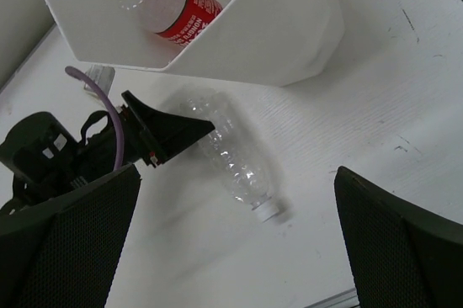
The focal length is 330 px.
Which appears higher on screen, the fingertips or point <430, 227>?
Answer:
the fingertips
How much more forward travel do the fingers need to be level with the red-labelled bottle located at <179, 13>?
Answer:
199 millimeters
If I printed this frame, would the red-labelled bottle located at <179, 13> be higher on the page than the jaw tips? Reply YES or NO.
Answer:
YES
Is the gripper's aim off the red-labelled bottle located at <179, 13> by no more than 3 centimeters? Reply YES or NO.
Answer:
NO
